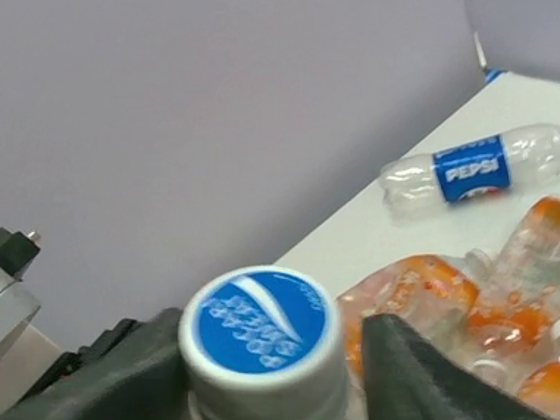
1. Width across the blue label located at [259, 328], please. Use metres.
0.023
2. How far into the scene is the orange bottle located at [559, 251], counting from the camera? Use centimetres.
57.5
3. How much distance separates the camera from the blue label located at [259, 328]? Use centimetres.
11.5
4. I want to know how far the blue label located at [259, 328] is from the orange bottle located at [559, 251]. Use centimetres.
52.3
